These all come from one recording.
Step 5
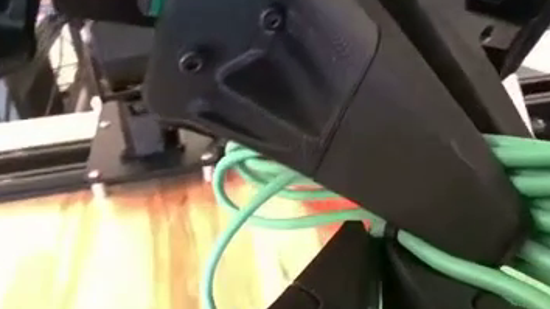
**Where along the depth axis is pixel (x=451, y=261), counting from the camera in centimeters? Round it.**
The depth is 8 cm.

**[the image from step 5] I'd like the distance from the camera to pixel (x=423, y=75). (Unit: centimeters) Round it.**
About 9 cm.

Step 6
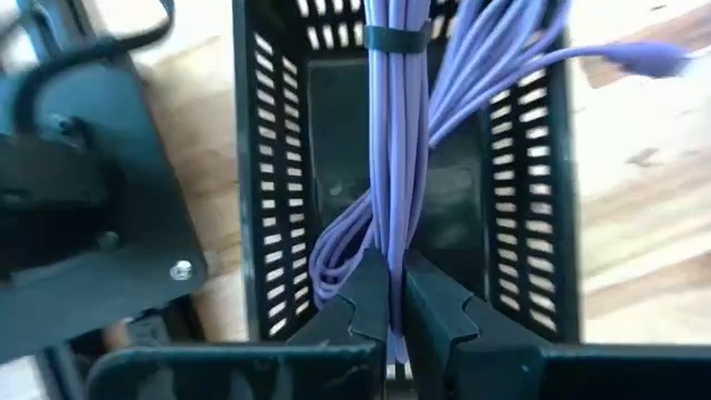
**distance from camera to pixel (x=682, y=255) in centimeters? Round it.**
Approximately 17 cm.

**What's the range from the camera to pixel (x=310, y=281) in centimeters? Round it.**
It's about 18 cm away.

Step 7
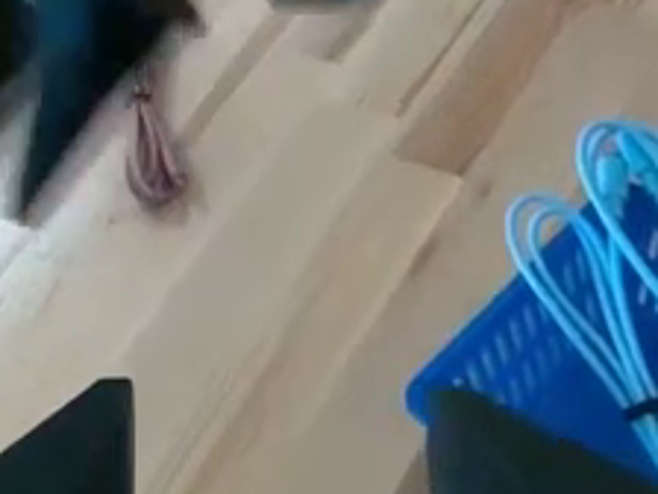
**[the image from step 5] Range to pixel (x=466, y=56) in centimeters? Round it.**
That's 11 cm.

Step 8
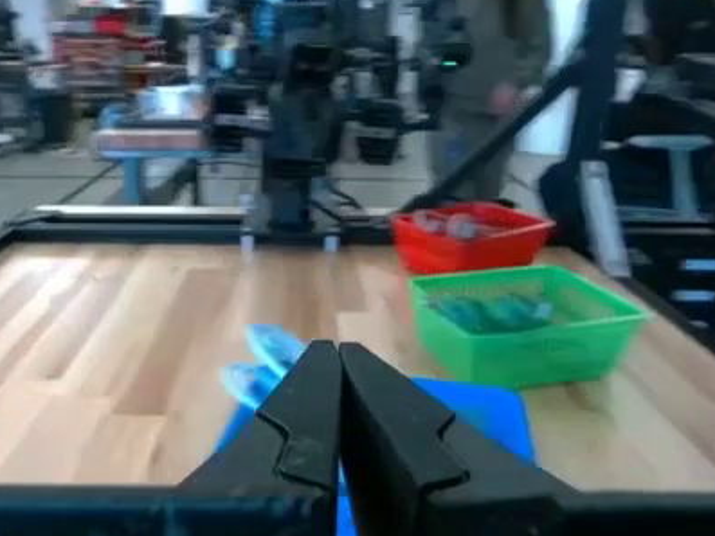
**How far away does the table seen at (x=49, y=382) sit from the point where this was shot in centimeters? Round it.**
Approximately 43 cm.

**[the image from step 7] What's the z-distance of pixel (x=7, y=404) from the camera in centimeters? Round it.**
It's 41 cm away.

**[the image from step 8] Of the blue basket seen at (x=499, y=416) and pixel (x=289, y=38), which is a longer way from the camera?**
The farther one is pixel (x=289, y=38).

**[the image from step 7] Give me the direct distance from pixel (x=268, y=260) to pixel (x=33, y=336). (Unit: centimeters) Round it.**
About 12 cm, straight-line.

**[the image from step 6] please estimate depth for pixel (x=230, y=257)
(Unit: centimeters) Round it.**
The camera is 19 cm from pixel (x=230, y=257).

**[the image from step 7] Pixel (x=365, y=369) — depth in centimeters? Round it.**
The camera is 39 cm from pixel (x=365, y=369).

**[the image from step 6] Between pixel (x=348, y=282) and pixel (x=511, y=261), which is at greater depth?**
My answer is pixel (x=511, y=261).

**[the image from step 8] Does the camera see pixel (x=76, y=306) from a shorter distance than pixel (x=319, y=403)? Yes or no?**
no

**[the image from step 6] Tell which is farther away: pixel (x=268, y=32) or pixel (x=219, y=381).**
Pixel (x=268, y=32) lies farther out.

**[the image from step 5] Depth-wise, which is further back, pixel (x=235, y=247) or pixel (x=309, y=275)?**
Pixel (x=235, y=247) lies farther out.

